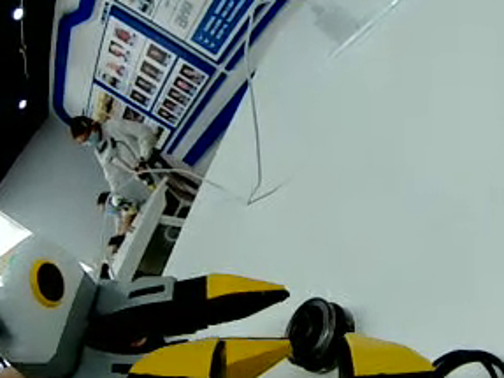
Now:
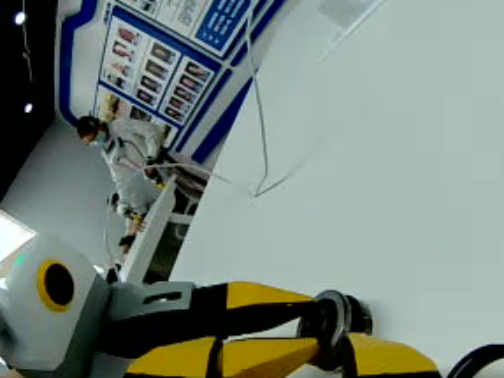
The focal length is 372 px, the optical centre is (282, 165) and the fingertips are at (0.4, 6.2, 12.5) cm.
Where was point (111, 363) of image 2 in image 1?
[100, 356]
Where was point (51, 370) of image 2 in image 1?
[43, 363]
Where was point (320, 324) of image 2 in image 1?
[306, 329]
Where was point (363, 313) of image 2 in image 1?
[346, 319]
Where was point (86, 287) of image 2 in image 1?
[75, 284]
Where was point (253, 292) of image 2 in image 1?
[230, 283]
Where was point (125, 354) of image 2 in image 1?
[115, 349]
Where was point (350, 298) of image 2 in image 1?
[334, 305]
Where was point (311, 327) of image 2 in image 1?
[297, 332]
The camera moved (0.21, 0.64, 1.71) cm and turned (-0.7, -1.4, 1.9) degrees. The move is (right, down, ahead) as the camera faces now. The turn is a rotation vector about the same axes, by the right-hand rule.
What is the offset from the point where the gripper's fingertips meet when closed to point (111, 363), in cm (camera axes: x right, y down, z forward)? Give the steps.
In image 1: (100, 356)
Lens distortion: too large to triangulate
Estimated depth ≈ 16.7 cm
Right of the camera ≈ -9.4 cm
Down from the camera ≈ 10.8 cm
Offset = (right, down, depth) − fingertips = (-9.4, 10.8, 16.7) − (0.4, 6.2, 12.5) = (-9.8, 4.6, 4.2) cm
Would the fingertips close on that exact spot? no
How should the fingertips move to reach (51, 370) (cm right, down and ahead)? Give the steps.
In image 1: (43, 363)
Lens distortion: too large to triangulate
Estimated depth ≈ 14.0 cm
Right of the camera ≈ -11.7 cm
Down from the camera ≈ 10.4 cm
Offset = (right, down, depth) − fingertips = (-11.7, 10.4, 14.0) − (0.4, 6.2, 12.5) = (-12.1, 4.2, 1.5) cm
Would the fingertips close on that exact spot? no
